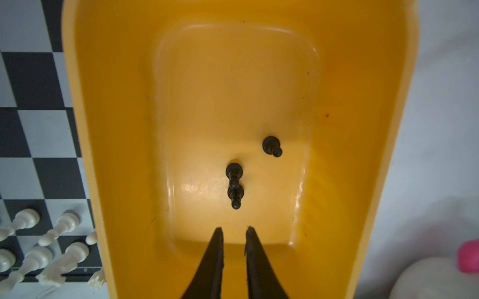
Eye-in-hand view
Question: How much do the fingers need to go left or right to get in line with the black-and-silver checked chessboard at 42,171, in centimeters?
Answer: 15.6 centimeters to the left

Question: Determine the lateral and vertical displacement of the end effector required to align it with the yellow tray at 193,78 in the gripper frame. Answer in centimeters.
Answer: 3.0 centimeters to the left, 6.9 centimeters up

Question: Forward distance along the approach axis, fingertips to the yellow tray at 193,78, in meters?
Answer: 0.083 meters

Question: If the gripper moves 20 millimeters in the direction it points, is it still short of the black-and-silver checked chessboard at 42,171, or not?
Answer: yes

